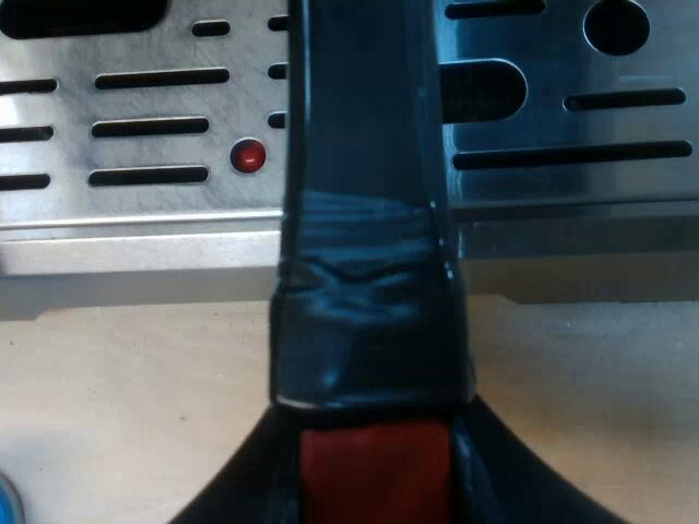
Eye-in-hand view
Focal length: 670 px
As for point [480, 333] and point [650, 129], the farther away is point [480, 333].
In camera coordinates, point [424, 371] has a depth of 4 inches.
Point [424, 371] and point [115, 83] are 6 inches apart.
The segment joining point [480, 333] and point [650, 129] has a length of 4 inches.
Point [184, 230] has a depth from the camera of 8 inches.
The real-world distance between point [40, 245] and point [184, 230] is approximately 2 inches.
